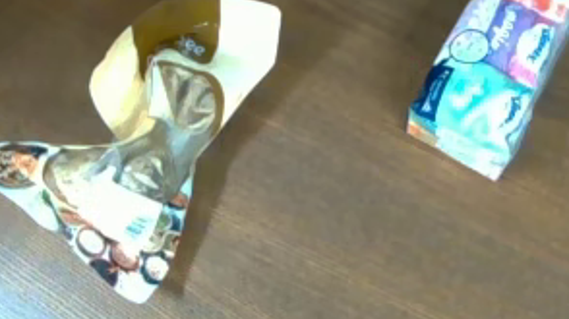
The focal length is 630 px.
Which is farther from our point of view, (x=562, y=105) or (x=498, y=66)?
(x=562, y=105)

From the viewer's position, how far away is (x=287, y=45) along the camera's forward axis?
1.596ft

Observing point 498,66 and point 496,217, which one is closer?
point 498,66

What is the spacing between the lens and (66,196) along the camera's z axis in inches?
16.89

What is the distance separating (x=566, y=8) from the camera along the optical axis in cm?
40.1

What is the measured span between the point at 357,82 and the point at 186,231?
0.536ft

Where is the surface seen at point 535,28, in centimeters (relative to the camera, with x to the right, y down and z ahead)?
(16.7, -8.7, 39.8)

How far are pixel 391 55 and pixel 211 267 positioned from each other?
20.3cm

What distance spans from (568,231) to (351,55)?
0.659 ft

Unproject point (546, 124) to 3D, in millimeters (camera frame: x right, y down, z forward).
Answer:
(190, -25, 439)

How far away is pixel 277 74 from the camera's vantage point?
48.0 centimetres

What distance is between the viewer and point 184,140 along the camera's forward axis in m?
0.452

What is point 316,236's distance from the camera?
0.442m

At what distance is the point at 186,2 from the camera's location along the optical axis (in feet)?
1.438

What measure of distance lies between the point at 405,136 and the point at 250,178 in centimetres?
11.6

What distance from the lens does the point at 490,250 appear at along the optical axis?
16.60 inches

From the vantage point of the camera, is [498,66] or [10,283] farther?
[10,283]

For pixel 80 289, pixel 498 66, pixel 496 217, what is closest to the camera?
pixel 498 66

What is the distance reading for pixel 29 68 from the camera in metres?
0.513

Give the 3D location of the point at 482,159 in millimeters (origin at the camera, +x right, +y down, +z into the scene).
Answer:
(133, 0, 410)

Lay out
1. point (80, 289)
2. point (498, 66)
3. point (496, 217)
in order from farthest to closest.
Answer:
point (80, 289)
point (496, 217)
point (498, 66)

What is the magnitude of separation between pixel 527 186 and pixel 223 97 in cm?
22.2

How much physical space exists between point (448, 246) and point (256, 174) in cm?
14.4
